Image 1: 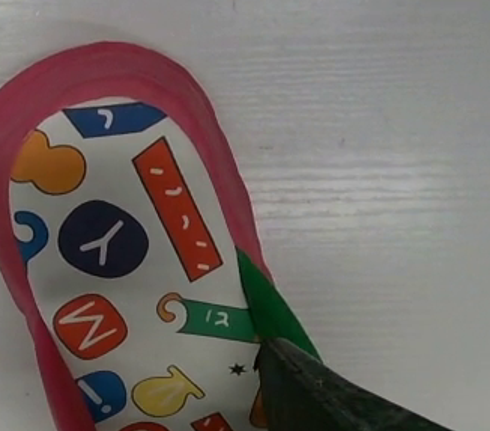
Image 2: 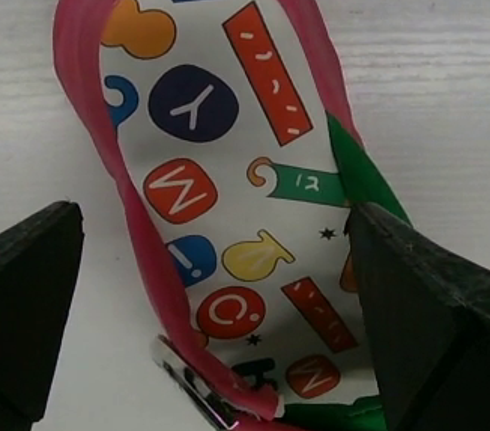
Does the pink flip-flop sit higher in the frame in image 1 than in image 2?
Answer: no
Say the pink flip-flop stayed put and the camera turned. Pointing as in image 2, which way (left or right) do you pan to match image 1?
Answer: right
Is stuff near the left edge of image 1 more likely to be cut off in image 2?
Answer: no
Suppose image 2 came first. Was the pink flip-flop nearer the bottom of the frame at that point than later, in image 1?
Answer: no
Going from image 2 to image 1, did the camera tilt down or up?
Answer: up
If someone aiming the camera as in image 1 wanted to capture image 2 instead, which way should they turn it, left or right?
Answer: left
